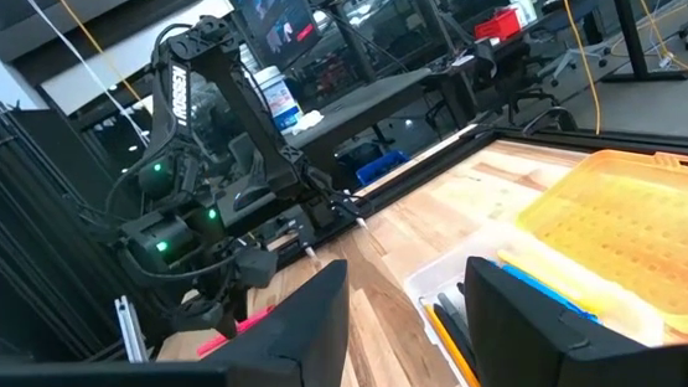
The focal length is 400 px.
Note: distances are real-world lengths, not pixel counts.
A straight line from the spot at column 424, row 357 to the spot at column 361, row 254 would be 27 cm long.
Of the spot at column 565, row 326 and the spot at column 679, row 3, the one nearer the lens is the spot at column 565, row 326.
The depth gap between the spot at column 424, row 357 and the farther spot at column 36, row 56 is 284 cm.
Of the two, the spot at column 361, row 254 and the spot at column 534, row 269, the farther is the spot at column 361, row 254.
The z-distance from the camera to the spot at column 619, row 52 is 334 cm.
